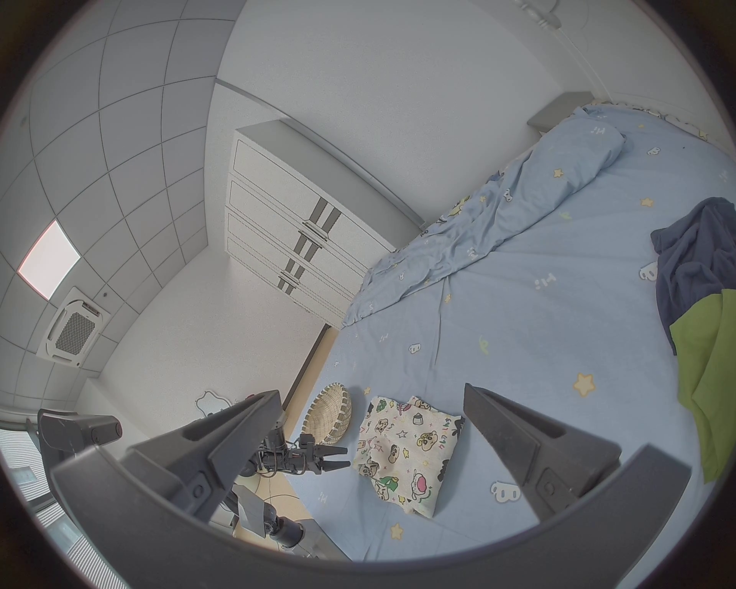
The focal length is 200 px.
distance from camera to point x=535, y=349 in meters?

0.29 metres.

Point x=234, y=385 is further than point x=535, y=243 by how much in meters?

2.34 metres.

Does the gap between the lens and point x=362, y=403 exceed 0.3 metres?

Yes.

